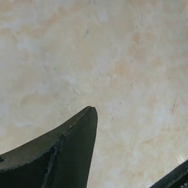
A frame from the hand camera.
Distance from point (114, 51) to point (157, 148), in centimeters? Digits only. 15.6
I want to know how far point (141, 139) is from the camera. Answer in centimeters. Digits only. 35.0
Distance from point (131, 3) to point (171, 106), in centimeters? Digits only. 16.1
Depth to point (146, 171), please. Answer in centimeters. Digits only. 35.8
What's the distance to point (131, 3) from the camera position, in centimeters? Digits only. 32.8
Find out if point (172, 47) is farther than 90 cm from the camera No.
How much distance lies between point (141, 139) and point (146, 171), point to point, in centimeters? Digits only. 4.9
